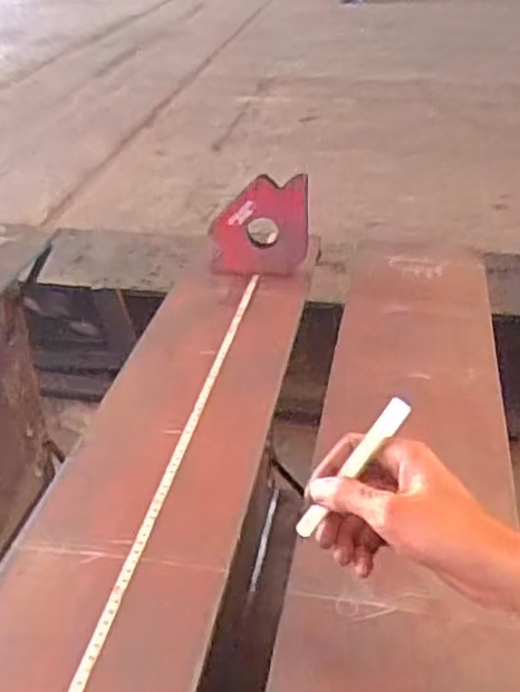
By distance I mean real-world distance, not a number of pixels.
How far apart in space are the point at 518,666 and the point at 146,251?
1838mm

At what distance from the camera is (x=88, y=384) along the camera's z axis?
7.745 ft

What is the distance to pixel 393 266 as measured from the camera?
3.568 feet

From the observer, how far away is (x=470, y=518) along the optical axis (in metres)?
0.450

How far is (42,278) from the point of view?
2.023 metres

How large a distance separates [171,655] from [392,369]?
0.460 m

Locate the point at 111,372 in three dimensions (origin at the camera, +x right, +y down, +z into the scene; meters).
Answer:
(-0.480, 0.084, 2.502)

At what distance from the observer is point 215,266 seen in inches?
41.29

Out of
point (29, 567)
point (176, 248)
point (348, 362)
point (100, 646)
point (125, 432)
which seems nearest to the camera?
point (100, 646)

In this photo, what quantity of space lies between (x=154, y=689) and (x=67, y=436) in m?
1.698

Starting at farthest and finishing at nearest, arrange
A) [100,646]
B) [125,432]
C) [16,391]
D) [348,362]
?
[16,391] > [348,362] > [125,432] > [100,646]

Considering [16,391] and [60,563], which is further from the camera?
[16,391]

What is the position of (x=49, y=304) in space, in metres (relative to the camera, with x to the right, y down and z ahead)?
(-0.606, -0.121, 2.230)

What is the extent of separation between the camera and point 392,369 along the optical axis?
90.9 centimetres

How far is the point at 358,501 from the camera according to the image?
465mm

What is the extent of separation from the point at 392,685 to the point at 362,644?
0.116 feet

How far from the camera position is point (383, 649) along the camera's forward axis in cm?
55.0

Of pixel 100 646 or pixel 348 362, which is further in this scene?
pixel 348 362

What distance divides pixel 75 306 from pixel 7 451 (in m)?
1.043

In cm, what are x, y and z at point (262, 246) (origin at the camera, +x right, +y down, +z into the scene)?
(0.4, -13.7, 105.7)

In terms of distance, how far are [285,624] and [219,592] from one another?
6.3 cm

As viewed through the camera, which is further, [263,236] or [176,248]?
[176,248]

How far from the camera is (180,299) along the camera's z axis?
1.005 meters
